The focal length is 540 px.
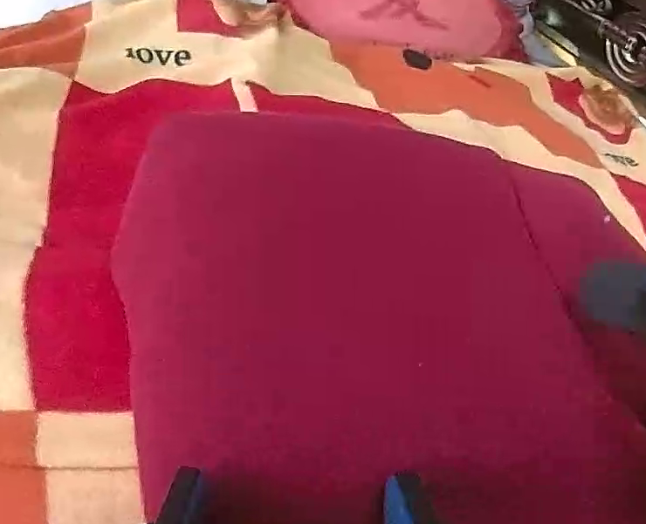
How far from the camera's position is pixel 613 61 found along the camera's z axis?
3.268 ft

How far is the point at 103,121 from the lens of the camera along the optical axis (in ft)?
1.109

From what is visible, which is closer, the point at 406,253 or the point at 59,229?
the point at 406,253

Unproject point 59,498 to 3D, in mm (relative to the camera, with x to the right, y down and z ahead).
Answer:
(-85, 73, 145)

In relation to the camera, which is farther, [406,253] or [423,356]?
[406,253]

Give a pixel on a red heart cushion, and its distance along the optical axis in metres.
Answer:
(388, 3), 0.716 metres

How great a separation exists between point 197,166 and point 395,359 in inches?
3.87

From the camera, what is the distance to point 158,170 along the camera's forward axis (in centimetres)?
19.2

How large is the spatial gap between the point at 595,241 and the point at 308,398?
0.124m

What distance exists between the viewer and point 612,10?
95.7 centimetres

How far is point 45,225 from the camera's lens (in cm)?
27.9

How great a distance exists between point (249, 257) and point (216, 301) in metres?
0.017

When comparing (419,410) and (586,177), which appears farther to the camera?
(586,177)

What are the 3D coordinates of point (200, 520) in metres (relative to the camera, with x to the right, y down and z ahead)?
(-0.026, 0.054, 0.101)

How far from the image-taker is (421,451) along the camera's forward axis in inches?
4.89

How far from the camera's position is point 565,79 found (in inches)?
25.97

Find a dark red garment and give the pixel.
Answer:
[371,276]

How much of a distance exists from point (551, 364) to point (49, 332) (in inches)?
6.66

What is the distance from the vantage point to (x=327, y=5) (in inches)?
28.00
